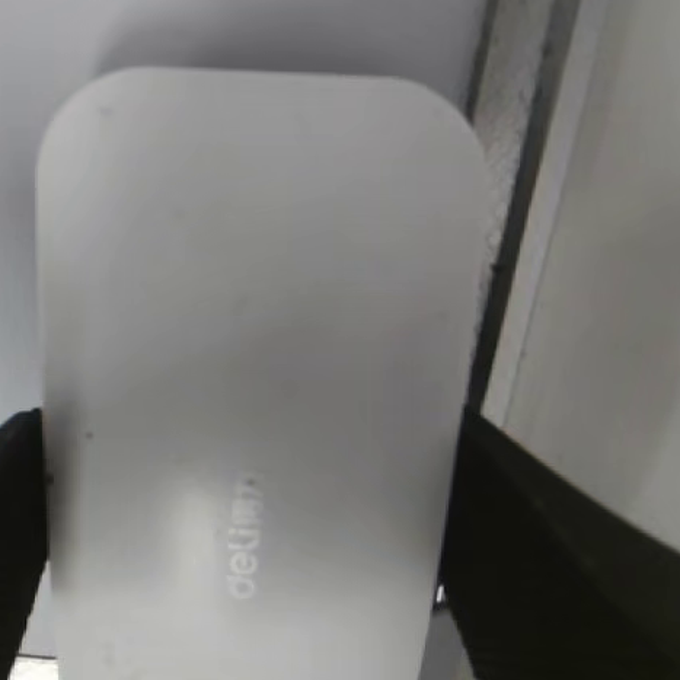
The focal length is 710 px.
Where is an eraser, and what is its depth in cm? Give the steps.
Location: (255, 303)
Opposite edges: (45, 374), (466, 374)
Apparent span = 466 − 45 = 421 px
Real span ≈ 5.8 cm
Distance from the camera = focal length × real span ÷ apparent span = 710 × 5.8 ÷ 421 = 9.8 cm
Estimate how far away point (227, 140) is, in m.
0.09
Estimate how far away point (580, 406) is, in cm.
15.2
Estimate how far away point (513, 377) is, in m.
0.15
